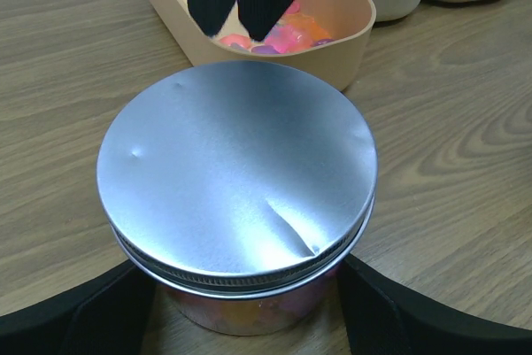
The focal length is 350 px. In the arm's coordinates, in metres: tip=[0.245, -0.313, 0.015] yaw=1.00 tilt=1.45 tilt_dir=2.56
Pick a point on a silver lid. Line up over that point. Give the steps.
Silver lid: pixel (236, 170)
Going straight down, the gripper lands at: (245, 260)
Gap right in the image ~ -0.002 m
Gap up in the image ~ -0.002 m
Image right, in the arm's axes = (cos(yaw), sin(yaw)) = (cos(1.00), sin(1.00)) = (0.540, 0.841)
Image up, in the arm's axes = (-sin(yaw), cos(yaw)) = (-0.841, 0.540)
Move = gap right * image right + gap up * image up = -0.002 * (0.540, 0.841) + (-0.002) * (-0.841, 0.540) = (0.001, -0.003) m
Goal = tip + move = (0.245, -0.313) + (0.001, -0.003) = (0.246, -0.316) m
Length of the move = sqrt(0.001**2 + (-0.003)**2) = 0.003 m
Already lined up (within 0.02 m)? 0.003 < 0.02, so yes
